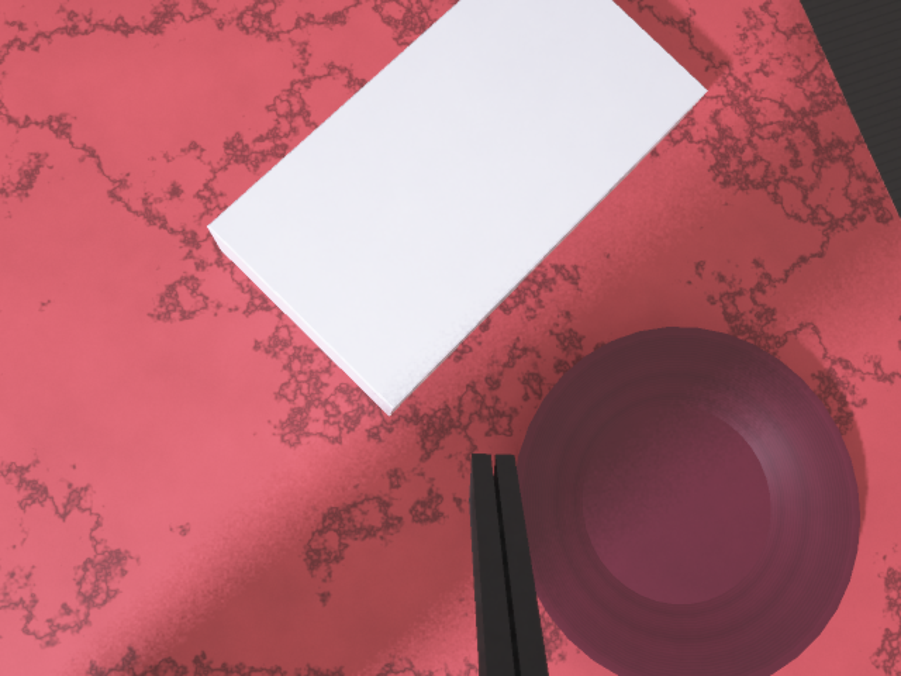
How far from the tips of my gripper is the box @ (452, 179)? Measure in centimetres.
~23.6 centimetres
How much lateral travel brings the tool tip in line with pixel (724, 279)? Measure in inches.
5.3 inches right
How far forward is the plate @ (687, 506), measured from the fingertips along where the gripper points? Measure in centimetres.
~19.5 centimetres
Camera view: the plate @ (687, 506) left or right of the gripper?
Right
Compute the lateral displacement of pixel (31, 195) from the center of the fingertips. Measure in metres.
0.202 metres left
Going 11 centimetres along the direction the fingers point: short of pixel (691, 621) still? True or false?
True
